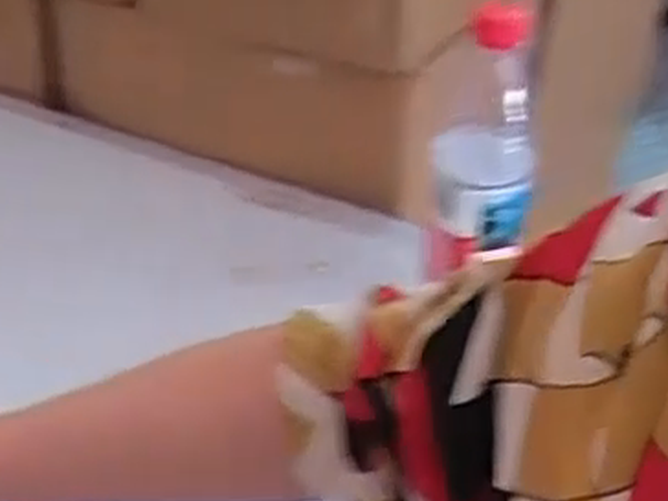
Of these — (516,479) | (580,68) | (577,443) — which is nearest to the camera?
(577,443)

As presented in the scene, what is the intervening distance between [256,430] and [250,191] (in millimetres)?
590

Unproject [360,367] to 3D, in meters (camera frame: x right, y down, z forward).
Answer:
(0.010, 0.044, 0.413)

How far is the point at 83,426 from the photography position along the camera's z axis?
440 millimetres

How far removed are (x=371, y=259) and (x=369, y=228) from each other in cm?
4.6

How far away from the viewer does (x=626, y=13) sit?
149.8cm

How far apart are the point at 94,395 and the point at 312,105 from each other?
71.1 cm

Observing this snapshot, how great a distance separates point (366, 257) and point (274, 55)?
0.236m

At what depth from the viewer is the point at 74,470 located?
1.456ft

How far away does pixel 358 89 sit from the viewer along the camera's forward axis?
1.120 meters

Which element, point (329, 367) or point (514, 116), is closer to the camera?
point (329, 367)

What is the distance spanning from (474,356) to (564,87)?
1.208 metres

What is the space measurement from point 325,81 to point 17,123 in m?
0.315

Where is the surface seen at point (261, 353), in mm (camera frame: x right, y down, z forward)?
(-30, 42, 444)

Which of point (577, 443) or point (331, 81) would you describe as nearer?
point (577, 443)

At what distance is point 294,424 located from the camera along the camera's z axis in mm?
437

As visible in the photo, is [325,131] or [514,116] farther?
[325,131]

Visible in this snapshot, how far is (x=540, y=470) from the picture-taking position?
289mm

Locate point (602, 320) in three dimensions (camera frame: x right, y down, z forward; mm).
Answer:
(65, 17, 272)

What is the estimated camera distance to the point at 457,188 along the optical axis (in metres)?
0.727

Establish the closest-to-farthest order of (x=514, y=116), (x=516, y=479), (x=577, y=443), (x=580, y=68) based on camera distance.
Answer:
(x=577, y=443)
(x=516, y=479)
(x=514, y=116)
(x=580, y=68)

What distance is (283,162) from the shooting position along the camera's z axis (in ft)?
4.009

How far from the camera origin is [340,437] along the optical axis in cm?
42.9
